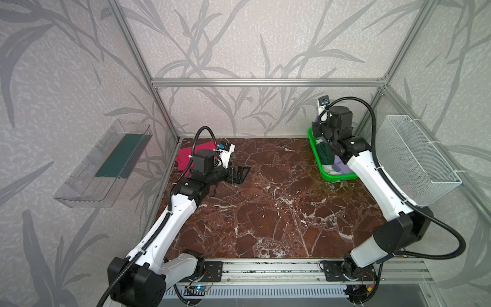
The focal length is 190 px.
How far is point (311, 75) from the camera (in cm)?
96.9
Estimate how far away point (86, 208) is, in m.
0.63
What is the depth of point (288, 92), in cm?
104.4
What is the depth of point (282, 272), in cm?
76.5
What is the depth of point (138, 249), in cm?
39.8
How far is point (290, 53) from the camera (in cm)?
88.6
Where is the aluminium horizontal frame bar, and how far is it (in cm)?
(364, 82), 97.0 cm
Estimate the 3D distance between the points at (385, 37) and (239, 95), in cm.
73.0
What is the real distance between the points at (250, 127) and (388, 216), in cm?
91.9
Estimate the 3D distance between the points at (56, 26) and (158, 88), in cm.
47.0
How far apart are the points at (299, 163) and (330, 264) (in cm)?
53.3
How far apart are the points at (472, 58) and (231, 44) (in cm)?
87.1
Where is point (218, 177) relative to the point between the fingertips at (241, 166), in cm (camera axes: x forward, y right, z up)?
-12.7, -6.7, -3.2
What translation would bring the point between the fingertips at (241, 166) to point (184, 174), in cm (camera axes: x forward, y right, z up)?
-18.3, -15.9, -1.3
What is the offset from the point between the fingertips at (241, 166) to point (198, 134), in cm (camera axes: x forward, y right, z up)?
-19.2, -11.3, 11.0
